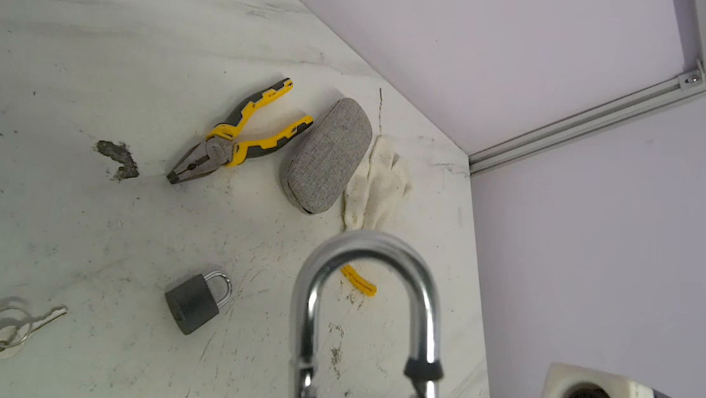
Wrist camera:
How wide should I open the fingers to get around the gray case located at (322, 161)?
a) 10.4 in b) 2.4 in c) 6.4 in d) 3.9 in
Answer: b
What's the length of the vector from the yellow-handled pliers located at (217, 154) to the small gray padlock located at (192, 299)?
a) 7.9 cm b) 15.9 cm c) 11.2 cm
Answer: c
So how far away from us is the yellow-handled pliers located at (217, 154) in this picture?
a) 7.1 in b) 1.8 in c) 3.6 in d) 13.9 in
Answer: d
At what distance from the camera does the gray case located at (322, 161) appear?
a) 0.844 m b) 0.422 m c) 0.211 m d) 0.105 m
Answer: b
